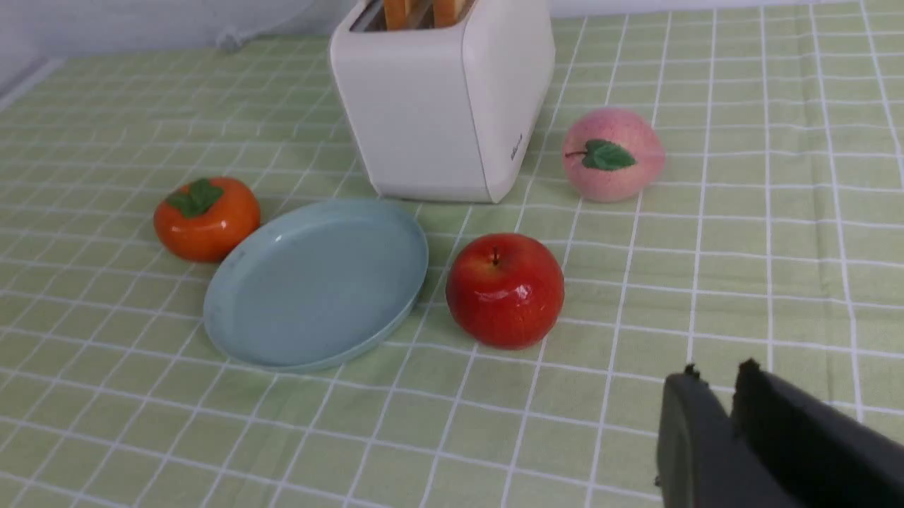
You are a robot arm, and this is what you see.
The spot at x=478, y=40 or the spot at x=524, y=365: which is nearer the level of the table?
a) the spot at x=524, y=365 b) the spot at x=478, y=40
a)
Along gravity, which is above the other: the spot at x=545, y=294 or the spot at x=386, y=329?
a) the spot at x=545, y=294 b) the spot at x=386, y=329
a)
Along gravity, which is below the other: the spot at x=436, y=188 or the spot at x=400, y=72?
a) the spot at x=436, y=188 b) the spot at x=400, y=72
a)
